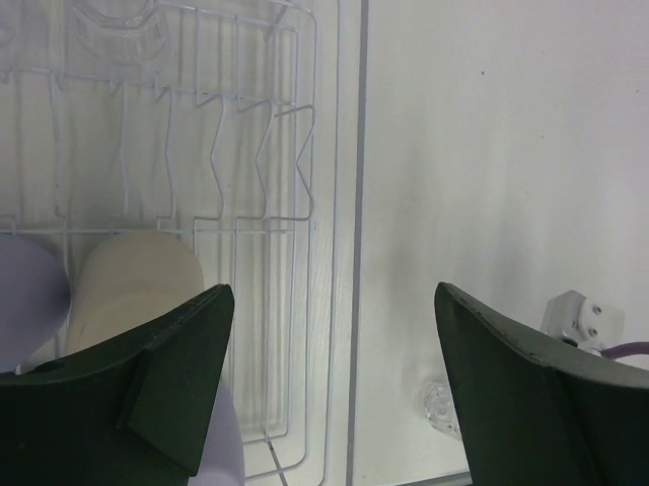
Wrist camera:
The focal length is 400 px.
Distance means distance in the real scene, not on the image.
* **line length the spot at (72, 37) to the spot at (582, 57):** 55.0 centimeters
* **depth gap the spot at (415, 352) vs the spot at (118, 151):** 12.4 centimeters
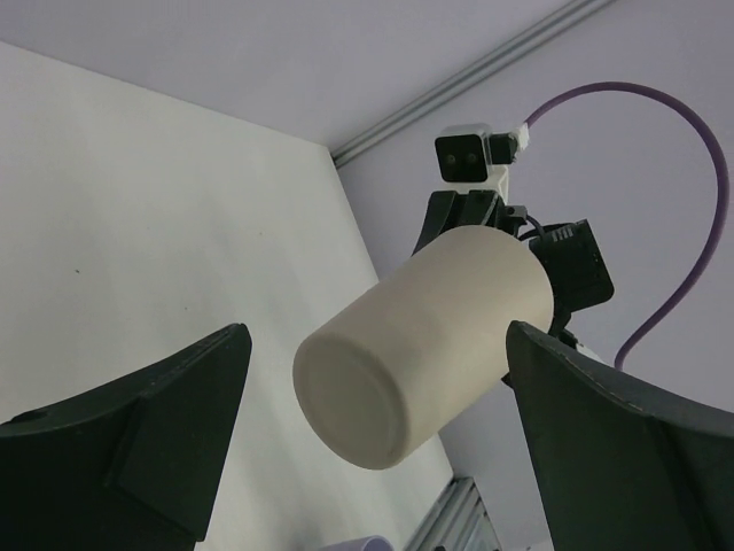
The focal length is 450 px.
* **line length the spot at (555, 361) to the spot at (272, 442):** 48.2 centimeters
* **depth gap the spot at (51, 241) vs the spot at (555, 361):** 29.3 centimeters
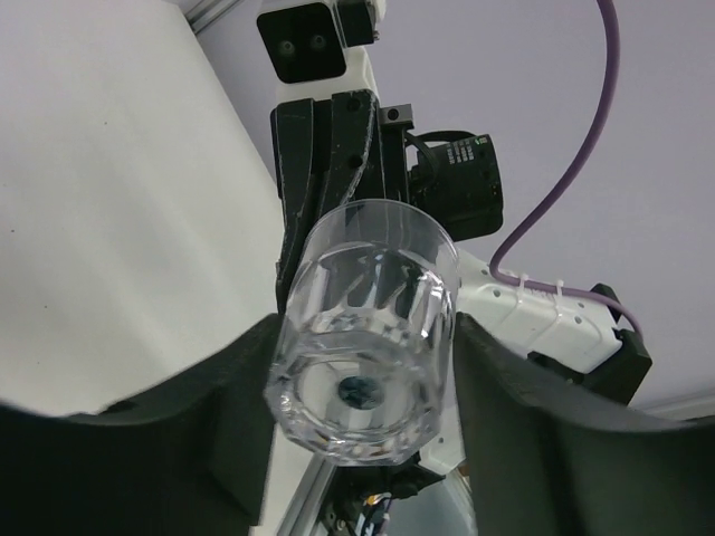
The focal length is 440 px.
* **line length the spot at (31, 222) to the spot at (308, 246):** 35.5 centimeters
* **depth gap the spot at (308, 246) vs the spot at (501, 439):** 8.1 centimeters
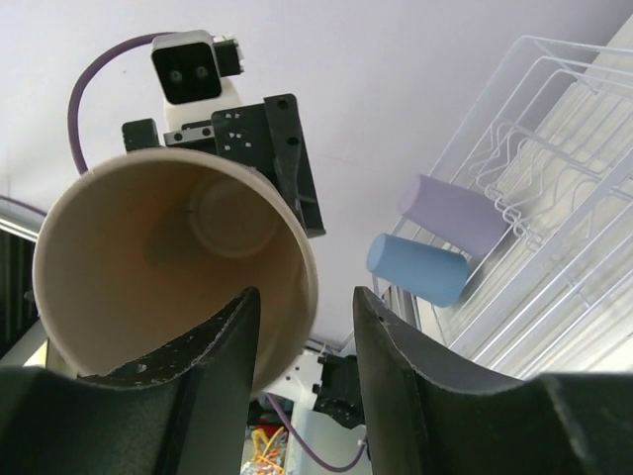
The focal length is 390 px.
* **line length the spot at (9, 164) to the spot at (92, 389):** 99.5 centimeters
